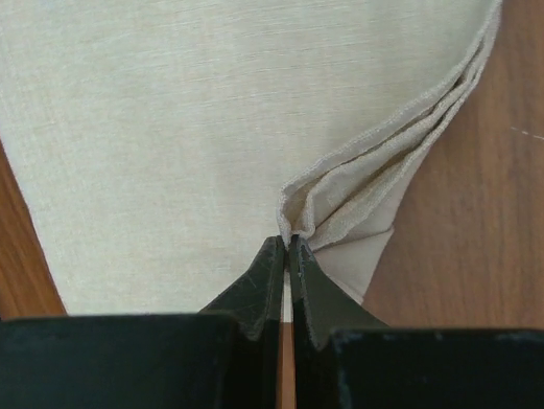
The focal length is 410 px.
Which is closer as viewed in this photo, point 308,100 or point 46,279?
point 308,100

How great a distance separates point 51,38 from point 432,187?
0.196 m

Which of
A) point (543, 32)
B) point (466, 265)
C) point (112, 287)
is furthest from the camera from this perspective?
point (112, 287)

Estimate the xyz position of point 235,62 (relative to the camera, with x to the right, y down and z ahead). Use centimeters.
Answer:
(-1.6, -6.4, 18.4)

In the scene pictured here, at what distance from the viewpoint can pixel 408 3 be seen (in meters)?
0.160

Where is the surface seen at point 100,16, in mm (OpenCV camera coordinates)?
(-79, -87, 191)

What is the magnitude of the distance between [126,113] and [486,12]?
165 millimetres

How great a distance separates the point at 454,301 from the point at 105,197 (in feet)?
0.624

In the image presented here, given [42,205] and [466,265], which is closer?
[466,265]

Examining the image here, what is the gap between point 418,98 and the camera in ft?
0.523

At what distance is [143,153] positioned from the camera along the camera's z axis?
209 mm

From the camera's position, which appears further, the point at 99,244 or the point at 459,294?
the point at 99,244

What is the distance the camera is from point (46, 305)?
27.0 cm

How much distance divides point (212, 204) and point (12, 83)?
0.405 feet

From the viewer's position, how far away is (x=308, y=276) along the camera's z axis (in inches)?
4.07

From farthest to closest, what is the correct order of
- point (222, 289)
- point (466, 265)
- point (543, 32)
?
1. point (222, 289)
2. point (466, 265)
3. point (543, 32)

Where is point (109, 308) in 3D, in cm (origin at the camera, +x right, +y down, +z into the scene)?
(-10.0, 6.3, 25.7)

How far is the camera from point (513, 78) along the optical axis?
0.160 m

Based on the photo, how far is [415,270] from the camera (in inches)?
7.84

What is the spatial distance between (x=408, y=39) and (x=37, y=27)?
176 millimetres

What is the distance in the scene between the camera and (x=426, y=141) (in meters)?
0.163

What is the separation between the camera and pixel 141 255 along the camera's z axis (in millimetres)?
234

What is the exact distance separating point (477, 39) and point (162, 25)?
13.4 cm
